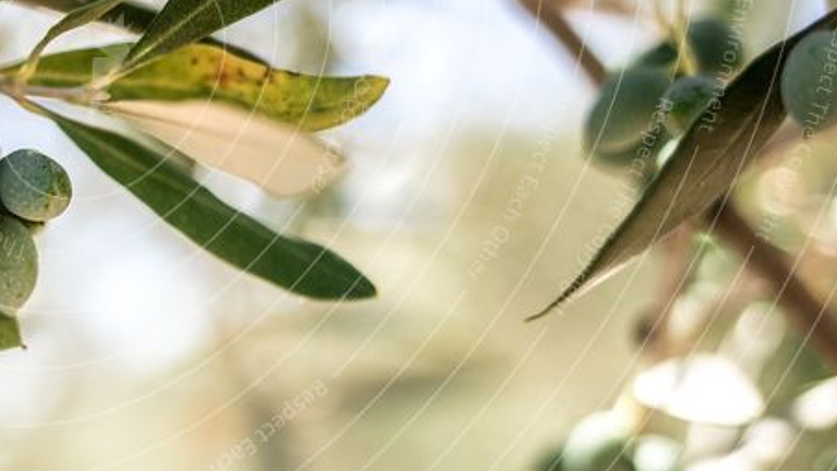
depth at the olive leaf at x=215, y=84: 36.8 cm.
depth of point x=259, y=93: 36.4 cm.
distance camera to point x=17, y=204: 32.7 cm.
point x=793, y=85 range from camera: 36.5 cm.
